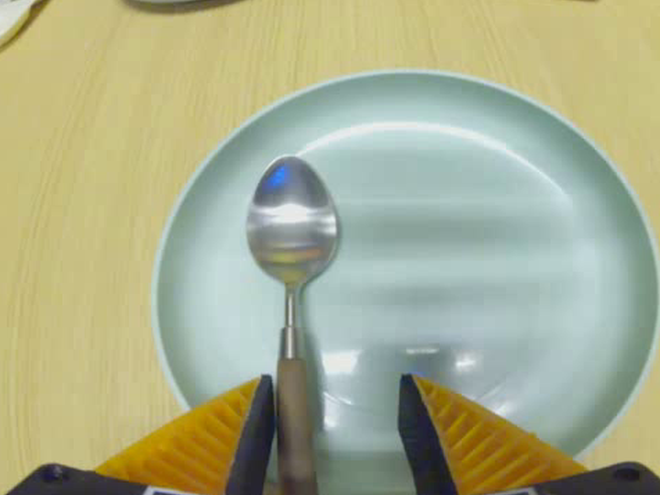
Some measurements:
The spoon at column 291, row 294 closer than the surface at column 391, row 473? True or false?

false

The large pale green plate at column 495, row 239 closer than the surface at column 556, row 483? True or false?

false

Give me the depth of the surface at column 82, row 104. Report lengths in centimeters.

24.8 cm

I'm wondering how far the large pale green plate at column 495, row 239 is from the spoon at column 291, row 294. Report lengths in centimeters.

9.1 cm

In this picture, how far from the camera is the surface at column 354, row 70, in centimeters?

23.8 cm

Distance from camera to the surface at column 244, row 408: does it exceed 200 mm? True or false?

false

